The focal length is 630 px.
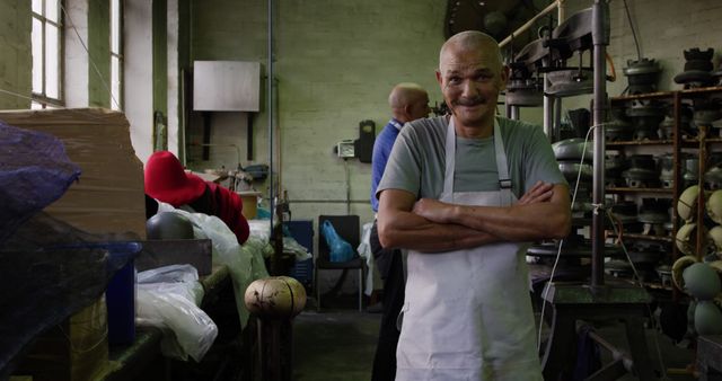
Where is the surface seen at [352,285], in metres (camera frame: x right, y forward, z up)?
(-0.09, 7.07, -1.07)

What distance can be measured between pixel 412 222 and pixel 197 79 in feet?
20.2

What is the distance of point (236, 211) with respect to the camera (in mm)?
3990

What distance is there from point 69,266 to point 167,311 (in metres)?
0.74

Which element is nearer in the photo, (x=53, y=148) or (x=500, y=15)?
(x=53, y=148)

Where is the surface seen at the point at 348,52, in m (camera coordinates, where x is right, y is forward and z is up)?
(-0.16, 7.78, 1.70)

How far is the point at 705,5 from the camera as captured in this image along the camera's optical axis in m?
6.13

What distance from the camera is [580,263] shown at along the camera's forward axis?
300 cm

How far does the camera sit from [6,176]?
110cm

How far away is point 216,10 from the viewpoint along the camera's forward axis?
25.2 ft

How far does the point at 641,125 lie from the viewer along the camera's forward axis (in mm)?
6152

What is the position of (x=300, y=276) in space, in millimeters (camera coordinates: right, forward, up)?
(-663, 6949, -949)

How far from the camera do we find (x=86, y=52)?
5359 mm

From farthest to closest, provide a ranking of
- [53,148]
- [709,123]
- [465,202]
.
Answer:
[709,123], [465,202], [53,148]

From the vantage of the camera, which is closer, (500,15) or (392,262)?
(392,262)

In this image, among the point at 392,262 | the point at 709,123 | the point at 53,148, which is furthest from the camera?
the point at 709,123

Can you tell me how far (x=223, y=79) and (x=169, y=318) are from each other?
5.60m

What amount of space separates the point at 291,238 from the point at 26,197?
5.49 m

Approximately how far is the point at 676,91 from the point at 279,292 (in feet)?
16.3

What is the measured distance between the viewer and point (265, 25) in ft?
25.3

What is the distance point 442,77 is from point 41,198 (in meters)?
0.98

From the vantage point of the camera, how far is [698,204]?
550cm

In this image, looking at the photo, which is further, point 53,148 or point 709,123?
point 709,123
